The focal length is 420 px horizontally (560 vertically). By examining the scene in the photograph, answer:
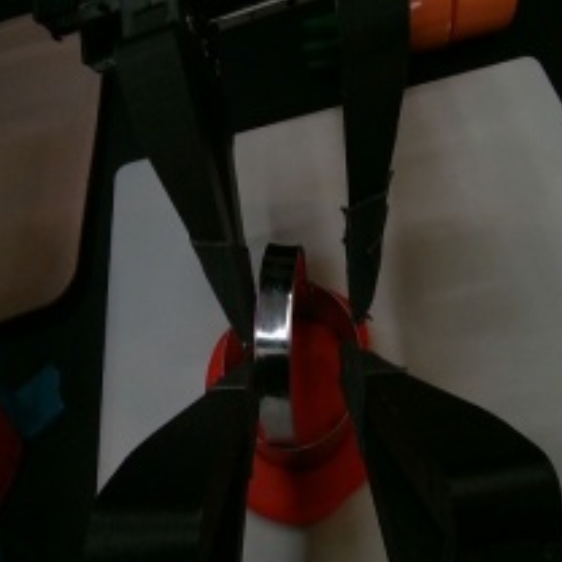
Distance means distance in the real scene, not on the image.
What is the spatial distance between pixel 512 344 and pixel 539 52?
164 mm

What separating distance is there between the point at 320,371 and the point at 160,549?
4.64 inches

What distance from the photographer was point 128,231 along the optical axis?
0.261 metres

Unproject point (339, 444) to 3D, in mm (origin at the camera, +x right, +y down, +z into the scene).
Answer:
(23, 49, 166)

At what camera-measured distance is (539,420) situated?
0.182 metres

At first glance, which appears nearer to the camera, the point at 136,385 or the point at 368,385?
the point at 368,385

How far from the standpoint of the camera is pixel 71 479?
0.669 feet

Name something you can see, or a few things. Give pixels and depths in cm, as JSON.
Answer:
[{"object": "board", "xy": [514, 228], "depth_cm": 22.2}]

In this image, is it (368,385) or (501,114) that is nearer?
(368,385)

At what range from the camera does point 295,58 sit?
0.304m

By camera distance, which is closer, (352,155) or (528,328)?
(352,155)

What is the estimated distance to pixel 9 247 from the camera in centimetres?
27.1

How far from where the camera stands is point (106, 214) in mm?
271

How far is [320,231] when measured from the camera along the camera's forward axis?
0.240 meters

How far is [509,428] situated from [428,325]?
5.05 inches

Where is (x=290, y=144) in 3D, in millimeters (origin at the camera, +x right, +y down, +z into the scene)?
(6, -64, 270)

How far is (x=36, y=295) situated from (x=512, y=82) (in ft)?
0.996

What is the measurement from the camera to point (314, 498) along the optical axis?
0.163 m
